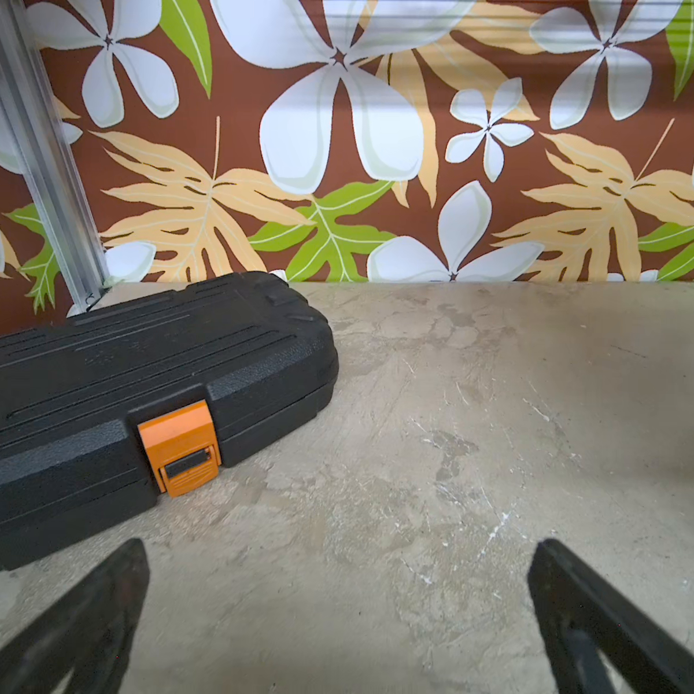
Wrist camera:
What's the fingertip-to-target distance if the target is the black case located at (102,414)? 6.5 inches
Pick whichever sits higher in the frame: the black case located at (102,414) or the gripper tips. the black case located at (102,414)
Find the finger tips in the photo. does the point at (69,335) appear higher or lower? higher
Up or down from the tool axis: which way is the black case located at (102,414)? down
